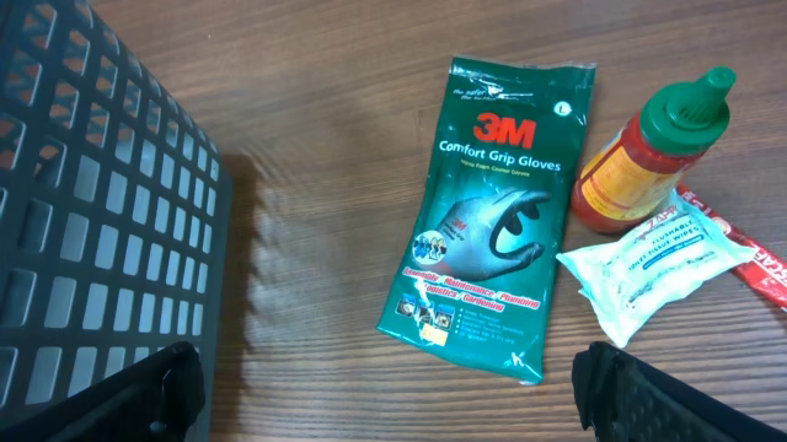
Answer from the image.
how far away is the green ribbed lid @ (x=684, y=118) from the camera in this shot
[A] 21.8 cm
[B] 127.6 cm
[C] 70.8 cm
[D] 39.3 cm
[A]
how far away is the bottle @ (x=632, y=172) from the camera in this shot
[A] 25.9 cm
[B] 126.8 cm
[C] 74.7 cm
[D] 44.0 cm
[A]
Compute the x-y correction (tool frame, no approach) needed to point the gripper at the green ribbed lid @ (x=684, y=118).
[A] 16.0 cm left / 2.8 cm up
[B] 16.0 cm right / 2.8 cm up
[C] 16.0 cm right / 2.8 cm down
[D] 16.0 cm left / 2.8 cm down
[B]
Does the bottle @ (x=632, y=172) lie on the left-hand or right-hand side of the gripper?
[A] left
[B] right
[B]
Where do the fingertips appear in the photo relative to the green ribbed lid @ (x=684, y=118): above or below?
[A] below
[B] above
[A]
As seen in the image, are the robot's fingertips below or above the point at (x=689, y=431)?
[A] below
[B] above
[B]
